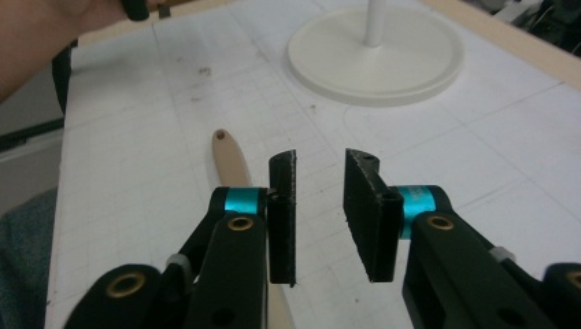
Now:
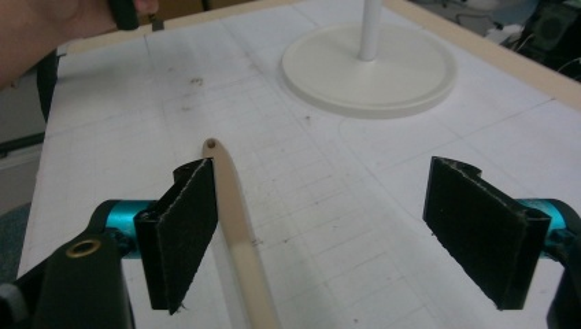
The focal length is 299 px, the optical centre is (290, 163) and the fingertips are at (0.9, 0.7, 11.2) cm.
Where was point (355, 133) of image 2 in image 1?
[359, 122]
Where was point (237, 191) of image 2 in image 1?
[245, 180]
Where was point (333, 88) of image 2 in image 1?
[338, 76]
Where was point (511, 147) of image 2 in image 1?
[514, 134]
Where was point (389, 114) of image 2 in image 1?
[394, 102]
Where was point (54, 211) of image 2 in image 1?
[78, 200]
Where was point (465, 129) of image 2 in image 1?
[469, 116]
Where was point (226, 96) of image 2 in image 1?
[234, 86]
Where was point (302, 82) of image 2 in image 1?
[307, 71]
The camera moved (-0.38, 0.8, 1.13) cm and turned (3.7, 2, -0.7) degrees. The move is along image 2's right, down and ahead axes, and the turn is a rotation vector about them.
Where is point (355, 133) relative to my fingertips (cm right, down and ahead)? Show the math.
In image 1: (359, 122)
Lens distortion: small, but the shift is too small to rely on once the turn is undone
Estimated depth ≈ 28.9 cm
Right of the camera = (x − centre x) × depth ÷ focal length = (355 − 290) × 28.9 ÷ 299 = 6.3 cm
Down from the camera = (y − centre y) × depth ÷ focal length = (133 − 163) × 28.9 ÷ 299 = -2.9 cm
From the fingertips = (right, down, depth) − fingertips = (6.3, -2.9, 28.9) − (0.9, 0.7, 11.2) = (5.4, -3.6, 17.7) cm
Between the fingers? no
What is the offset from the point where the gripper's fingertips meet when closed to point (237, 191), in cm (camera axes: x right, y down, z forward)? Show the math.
In image 1: (245, 180)
Lens distortion: small
Corrected for the turn = (245, 180) rotated by (-3.7, -2, 0.7) degrees = (234, 199)
Parallax in y = 199 − 191 = 8 px, too small to triangulate
Estimated depth ≈ 24.0 cm
Right of the camera = (x − centre x) × depth ÷ focal length = (237 − 290) × 24.0 ÷ 299 = -4.3 cm
Down from the camera = (y − centre y) × depth ÷ focal length = (191 − 163) × 24.0 ÷ 299 = 2.2 cm
From the fingertips = (right, down, depth) − fingertips = (-4.3, 2.2, 24.0) − (0.9, 0.7, 11.2) = (-5.2, 1.5, 12.8) cm
Between the fingers? no
